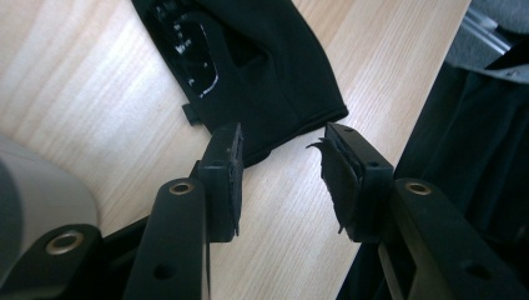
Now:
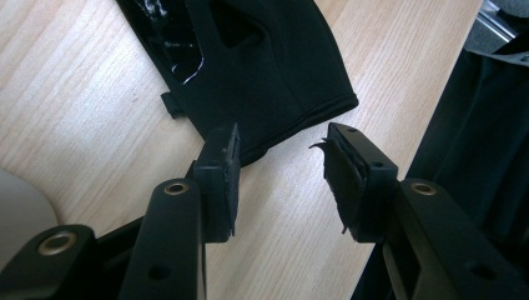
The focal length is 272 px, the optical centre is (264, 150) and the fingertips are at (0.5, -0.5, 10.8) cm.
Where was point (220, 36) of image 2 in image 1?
[231, 57]
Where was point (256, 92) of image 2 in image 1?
[260, 103]
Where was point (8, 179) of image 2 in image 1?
[57, 173]
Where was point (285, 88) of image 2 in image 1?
[285, 100]
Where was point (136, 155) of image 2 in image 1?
[160, 156]
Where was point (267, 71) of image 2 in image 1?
[270, 86]
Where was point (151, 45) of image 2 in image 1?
[174, 65]
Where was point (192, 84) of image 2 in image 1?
[208, 96]
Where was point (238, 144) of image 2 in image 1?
[242, 144]
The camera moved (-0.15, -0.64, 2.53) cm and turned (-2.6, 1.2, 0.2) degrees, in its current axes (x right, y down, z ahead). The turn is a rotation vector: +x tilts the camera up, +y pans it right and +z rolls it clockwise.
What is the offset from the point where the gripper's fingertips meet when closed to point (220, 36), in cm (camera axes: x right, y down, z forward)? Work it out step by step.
In image 1: (231, 57)
Lens distortion: small
Without the rotation = (231, 57) rotated by (2.6, -1.2, -0.2) degrees = (224, 43)
Shift in y = 43 − 36 = 7 px, too small to triangulate
Depth by eye ≈ 13.3 cm
Right of the camera = (x − centre x) × depth ÷ focal length = (220 − 264) × 13.3 ÷ 272 = -2.2 cm
Down from the camera = (y − centre y) × depth ÷ focal length = (36 − 150) × 13.3 ÷ 272 = -5.6 cm
Offset = (right, down, depth) − fingertips = (-2.2, -5.6, 13.3) − (0.5, -0.5, 10.8) = (-2.7, -5.1, 2.5) cm
Between the fingers? no
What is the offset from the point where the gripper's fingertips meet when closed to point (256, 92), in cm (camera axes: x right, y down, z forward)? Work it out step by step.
In image 1: (260, 103)
Lens distortion: small
Without the rotation = (260, 103) rotated by (2.6, -1.2, -0.2) degrees = (254, 90)
Shift in x = 254 − 256 = -2 px, too small to triangulate
Depth by eye ≈ 13.2 cm
Right of the camera = (x − centre x) × depth ÷ focal length = (256 − 264) × 13.2 ÷ 272 = -0.4 cm
Down from the camera = (y − centre y) × depth ÷ focal length = (92 − 150) × 13.2 ÷ 272 = -2.8 cm
Offset = (right, down, depth) − fingertips = (-0.4, -2.8, 13.2) − (0.5, -0.5, 10.8) = (-0.9, -2.3, 2.4) cm
Between the fingers? no
